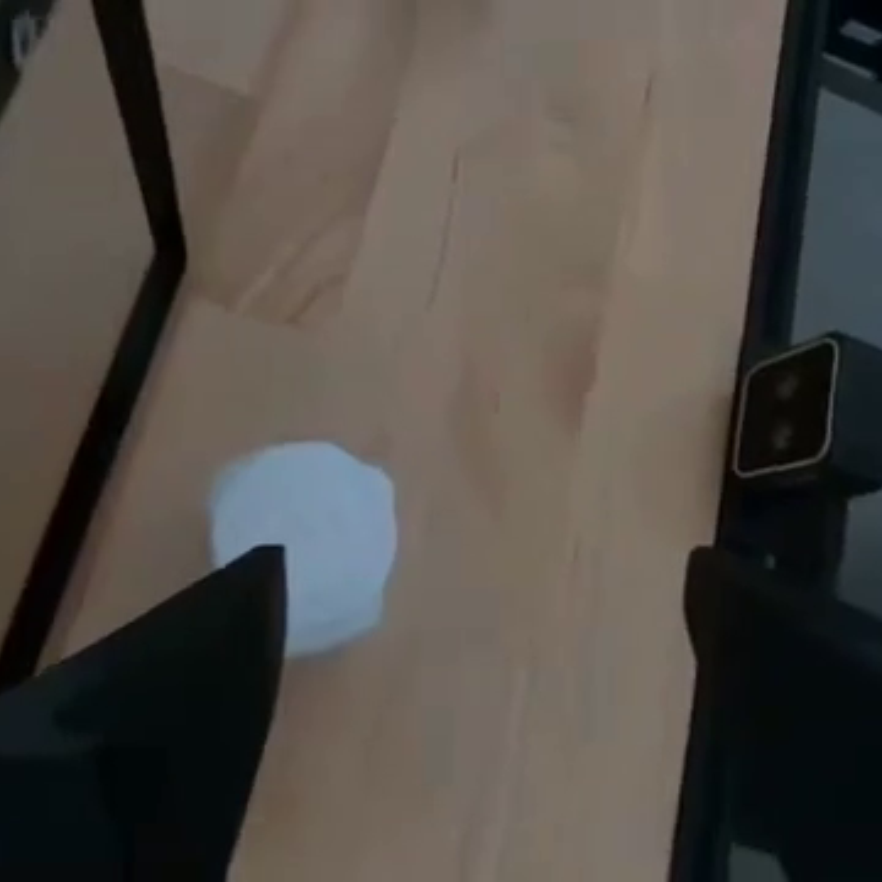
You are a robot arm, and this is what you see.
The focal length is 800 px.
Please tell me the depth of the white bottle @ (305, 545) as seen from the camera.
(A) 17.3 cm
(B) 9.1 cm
A
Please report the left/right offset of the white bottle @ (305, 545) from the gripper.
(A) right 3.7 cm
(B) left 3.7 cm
B
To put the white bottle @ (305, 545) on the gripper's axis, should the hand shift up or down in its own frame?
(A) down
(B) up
A
